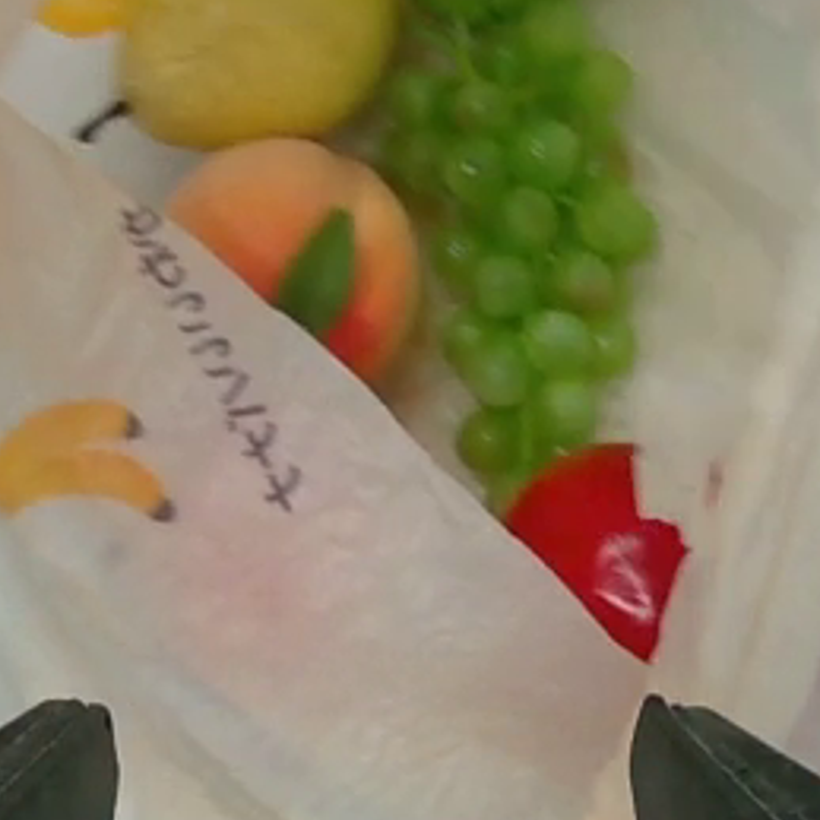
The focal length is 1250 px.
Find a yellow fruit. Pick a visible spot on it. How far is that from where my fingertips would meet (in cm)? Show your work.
Where the fingertips would meet: at (348, 710), depth ≈ 14.9 cm
Yellow fruit: at (264, 17), depth ≈ 33.9 cm
Ahead = object depth − fingertip depth = 33.9 − 14.9 = 19.0 cm
Right of the fingertips ≈ -2.7 cm
Down from the fingertips ≈ -16.5 cm
Distance = √(ahead² + right² + down²) = √(19.0² + (-2.7)² + (-16.5)²) = 25.3 cm
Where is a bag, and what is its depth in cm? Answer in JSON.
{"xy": [793, 52], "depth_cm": 36.6}
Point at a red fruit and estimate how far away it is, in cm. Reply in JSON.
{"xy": [574, 517], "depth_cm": 31.6}
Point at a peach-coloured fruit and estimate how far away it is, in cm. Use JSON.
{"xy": [258, 201], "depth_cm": 32.1}
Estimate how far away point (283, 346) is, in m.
0.26
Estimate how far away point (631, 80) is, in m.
0.36
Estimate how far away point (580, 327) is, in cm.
33.9
